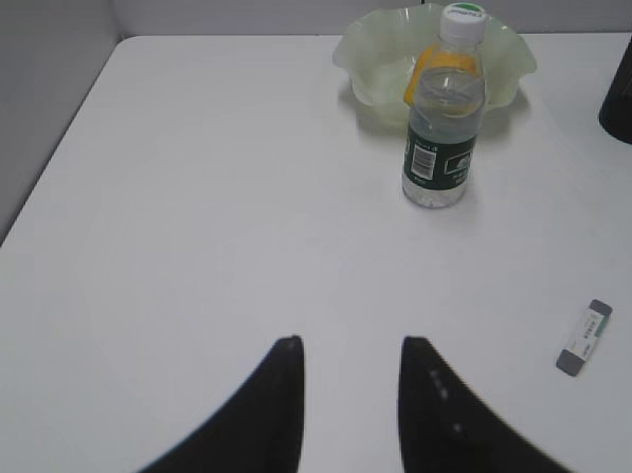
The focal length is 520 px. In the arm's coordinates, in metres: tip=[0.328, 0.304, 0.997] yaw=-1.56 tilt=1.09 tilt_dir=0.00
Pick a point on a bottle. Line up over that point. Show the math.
Bottle: at (446, 113)
Going straight down, the gripper lands: below the picture
Offset right in the picture ~ 0.080 m
Offset up in the picture ~ 0.283 m
Picture right, in the arm's axes = (cos(yaw), sin(yaw)) = (cos(-1.56), sin(-1.56)) = (0.011, -1.000)
Picture up, in the arm's axes = (-sin(yaw), cos(yaw)) = (1.000, 0.011)
Move = offset right * picture right + offset up * picture up = 0.080 * (0.011, -1.000) + 0.283 * (1.000, 0.011) = (0.284, -0.077) m
Target = tip + move = (0.328, 0.304) + (0.284, -0.077) = (0.612, 0.227) m
Distance to move = sqrt(0.284**2 + (-0.077)**2) = 0.294 m
Lined up to begin with (within 0.02 m)? 0.294 >= 0.02, so no
